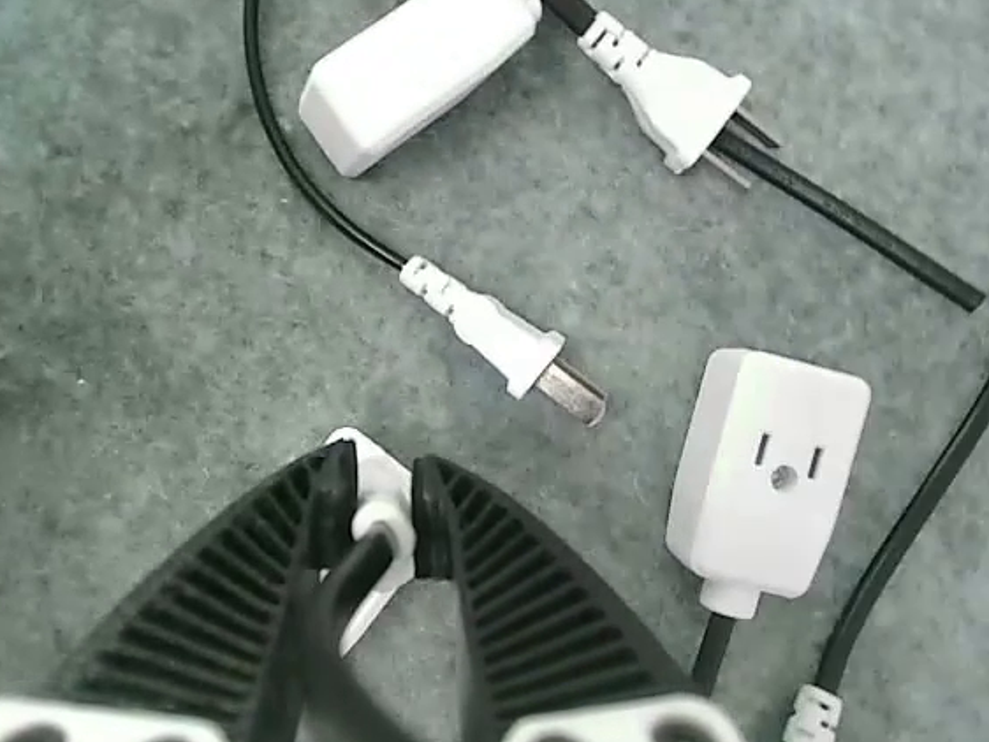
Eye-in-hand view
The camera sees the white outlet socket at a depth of 16.7 cm.
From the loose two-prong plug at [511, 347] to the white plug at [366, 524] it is 6.1 cm.
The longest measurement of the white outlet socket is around 5.7 cm.
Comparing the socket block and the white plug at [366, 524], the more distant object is the socket block.
